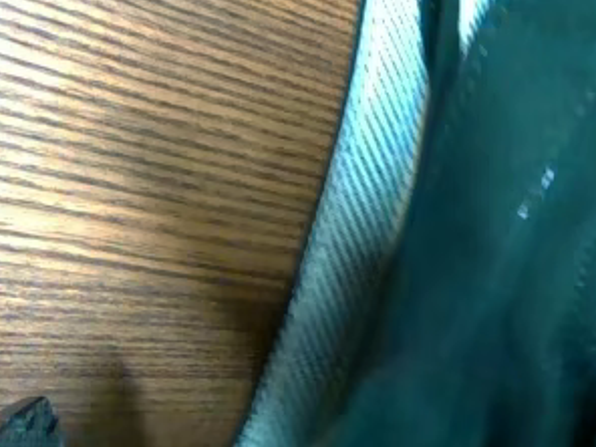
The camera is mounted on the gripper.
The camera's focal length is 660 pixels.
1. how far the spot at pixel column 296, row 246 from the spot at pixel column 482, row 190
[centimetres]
roughly 4.4 centimetres
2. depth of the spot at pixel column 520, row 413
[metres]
roughly 0.172 metres
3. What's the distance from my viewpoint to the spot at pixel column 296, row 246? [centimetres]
roughly 14.5 centimetres
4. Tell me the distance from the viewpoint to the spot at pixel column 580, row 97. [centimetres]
roughly 15.3 centimetres
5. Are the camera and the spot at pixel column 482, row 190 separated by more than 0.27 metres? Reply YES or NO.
NO
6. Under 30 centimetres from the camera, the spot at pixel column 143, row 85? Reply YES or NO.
YES
